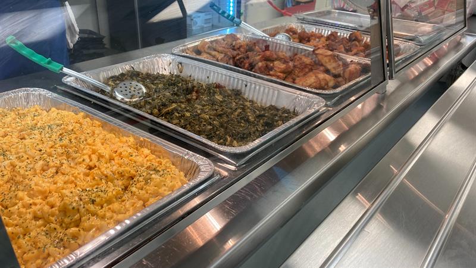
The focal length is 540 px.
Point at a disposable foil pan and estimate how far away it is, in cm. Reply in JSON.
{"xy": [211, 75], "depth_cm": 124.2}
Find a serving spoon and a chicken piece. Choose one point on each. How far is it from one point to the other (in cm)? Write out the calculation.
Serving spoon: at (117, 92), depth ≈ 108.1 cm
Chicken piece: at (316, 80), depth ≈ 123.7 cm
Gap across the image ≈ 42.5 cm
Depth gap = 123.7 − 108.1 = 15.6 cm
Total distance = √(gap across the image² + depth gap²) = √(42.5² + 15.6²) = 45.3 cm
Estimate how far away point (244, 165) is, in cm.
92.8
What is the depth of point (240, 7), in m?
1.60
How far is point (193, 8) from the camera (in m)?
1.47
